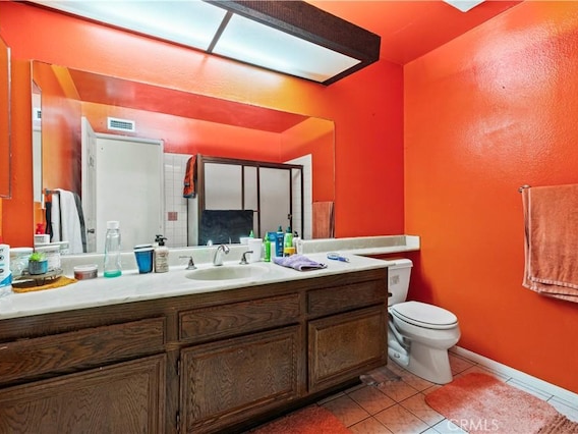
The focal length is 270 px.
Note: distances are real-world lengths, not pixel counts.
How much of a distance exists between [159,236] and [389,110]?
6.96ft

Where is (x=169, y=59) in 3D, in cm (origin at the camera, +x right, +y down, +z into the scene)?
(-70, -92, 160)

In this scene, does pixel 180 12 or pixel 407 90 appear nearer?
pixel 180 12

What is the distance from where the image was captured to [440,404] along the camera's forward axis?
1.56m

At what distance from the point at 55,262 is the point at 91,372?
60 cm

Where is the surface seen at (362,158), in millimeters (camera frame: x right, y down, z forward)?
(618, -491, 2316)

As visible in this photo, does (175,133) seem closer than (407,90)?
Yes

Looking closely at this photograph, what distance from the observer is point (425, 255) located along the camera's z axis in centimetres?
235

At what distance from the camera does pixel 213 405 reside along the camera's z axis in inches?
46.2

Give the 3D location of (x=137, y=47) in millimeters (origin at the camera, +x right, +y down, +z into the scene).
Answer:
(-844, -944, 1522)

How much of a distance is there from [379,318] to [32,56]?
89.8 inches

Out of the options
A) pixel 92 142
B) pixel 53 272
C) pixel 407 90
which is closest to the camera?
pixel 53 272

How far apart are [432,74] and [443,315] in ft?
6.12

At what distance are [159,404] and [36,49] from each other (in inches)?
67.8

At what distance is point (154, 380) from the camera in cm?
106

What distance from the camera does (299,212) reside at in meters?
2.11

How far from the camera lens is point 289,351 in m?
1.36

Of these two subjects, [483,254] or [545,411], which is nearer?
[545,411]

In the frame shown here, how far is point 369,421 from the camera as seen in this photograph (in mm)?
1443

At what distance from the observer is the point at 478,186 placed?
1983 mm

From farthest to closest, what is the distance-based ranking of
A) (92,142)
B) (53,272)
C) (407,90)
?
1. (407,90)
2. (92,142)
3. (53,272)

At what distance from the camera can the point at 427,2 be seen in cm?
171

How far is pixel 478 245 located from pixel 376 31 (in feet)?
5.58
